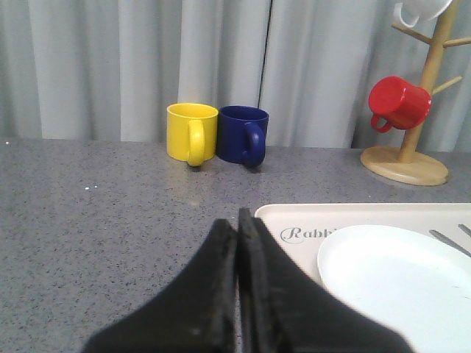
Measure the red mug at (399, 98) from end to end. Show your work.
Physical size: about 8.4 cm
Edges: (397, 77), (403, 129)
Apparent size = sqrt((403 - 397)^2 + (129 - 77)^2) = 52 px
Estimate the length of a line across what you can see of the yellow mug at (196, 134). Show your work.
Physical size: about 8.2 cm
Edges: (167, 134), (215, 134)
Apparent size = 215 - 167 = 48 px
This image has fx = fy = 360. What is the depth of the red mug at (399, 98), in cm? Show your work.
Distance from the camera = focal length * physical size / apparent size = 360 * 8.4 / 52 = 58.2 cm
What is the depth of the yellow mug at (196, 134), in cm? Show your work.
Distance from the camera = focal length * physical size / apparent size = 360 * 8.2 / 48 = 61.5 cm
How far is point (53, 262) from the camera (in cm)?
36.2
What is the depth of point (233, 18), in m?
0.628
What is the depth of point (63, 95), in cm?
63.0
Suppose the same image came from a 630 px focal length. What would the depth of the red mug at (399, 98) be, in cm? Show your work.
Distance from the camera = focal length * physical size / apparent size = 630 * 8.4 / 52 = 101.8 cm
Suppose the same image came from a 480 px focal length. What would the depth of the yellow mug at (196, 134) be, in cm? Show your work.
Distance from the camera = focal length * physical size / apparent size = 480 * 8.2 / 48 = 82.0 cm
